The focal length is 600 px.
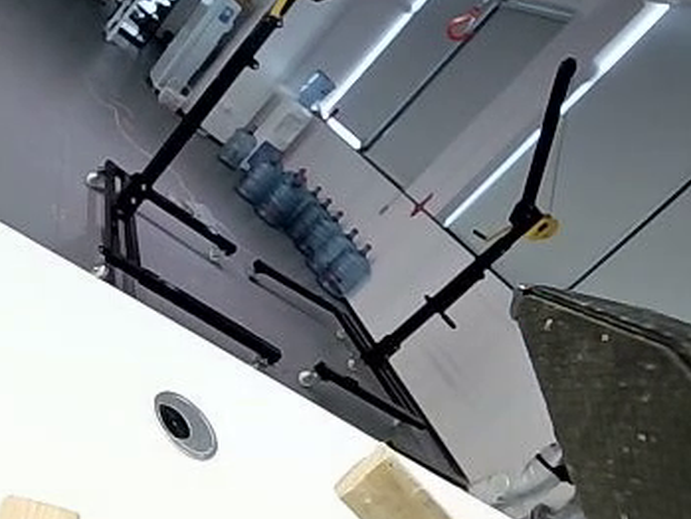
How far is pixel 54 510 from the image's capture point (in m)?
0.248

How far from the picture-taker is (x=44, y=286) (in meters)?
0.413

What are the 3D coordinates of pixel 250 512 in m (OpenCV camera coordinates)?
(-0.065, 0.172, 0.407)

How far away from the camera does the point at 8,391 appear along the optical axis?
1.020 feet

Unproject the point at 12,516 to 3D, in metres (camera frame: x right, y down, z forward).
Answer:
(-0.138, 0.107, 0.233)

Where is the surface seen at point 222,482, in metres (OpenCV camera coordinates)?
(-0.084, 0.153, 0.408)

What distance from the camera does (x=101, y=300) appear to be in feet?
1.510

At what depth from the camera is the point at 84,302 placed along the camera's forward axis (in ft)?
1.432

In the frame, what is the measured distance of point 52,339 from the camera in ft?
1.228

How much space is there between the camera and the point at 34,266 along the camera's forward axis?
0.419 m

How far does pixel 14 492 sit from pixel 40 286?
0.181 meters

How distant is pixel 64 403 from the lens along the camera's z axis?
1.112 feet

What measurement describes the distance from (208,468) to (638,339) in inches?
14.94

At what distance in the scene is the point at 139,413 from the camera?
1.277ft
